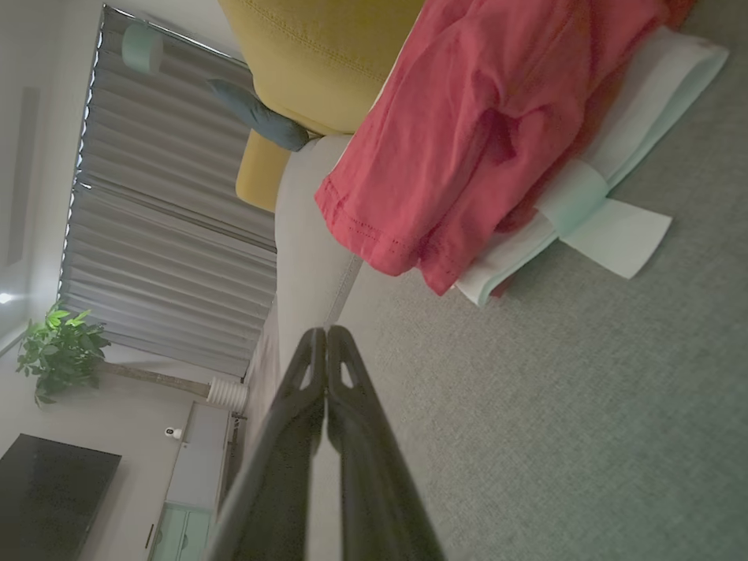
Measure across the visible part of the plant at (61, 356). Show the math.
Physical size ≈ 75.1 cm
Edge pixels: (48, 404), (73, 316)
Apparent size = √((73 - 48)² + (404 - 316)²) = 91 px
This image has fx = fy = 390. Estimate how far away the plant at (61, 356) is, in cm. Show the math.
Depth = focal length · physical size / apparent size = 390 · 75.1 / 91 = 321.9 cm
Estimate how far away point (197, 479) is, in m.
2.684
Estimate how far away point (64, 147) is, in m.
3.396
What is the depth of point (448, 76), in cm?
17.3
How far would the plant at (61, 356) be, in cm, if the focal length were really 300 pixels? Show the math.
Depth = focal length · physical size / apparent size = 300 · 75.1 / 91 = 247.6 cm
